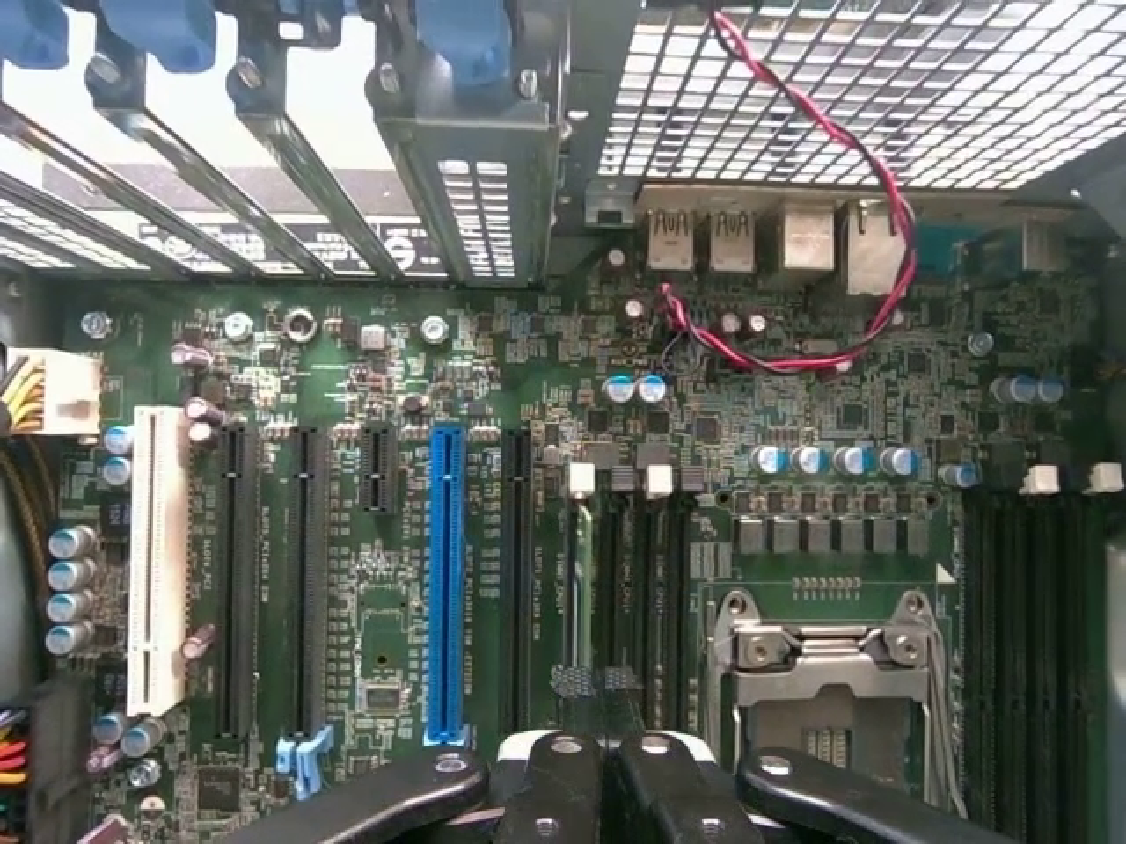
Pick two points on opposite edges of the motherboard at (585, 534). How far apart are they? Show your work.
Actual span ≈ 27.0 cm
Opposite edges: (74, 556), (967, 518)
Apparent span = √((967 − 74)² + (556 − 518)²) = 894 px
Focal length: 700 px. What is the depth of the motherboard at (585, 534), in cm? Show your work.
Depth = focal length × actual span ÷ apparent span = 700 × 27.0 ÷ 894 = 21.1 cm
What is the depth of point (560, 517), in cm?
21.0
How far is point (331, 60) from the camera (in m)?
0.102
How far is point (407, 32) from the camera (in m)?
0.099
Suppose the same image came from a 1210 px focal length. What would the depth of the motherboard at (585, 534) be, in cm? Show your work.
Depth = focal length × actual span ÷ apparent span = 1210 × 27.0 ÷ 894 = 36.5 cm
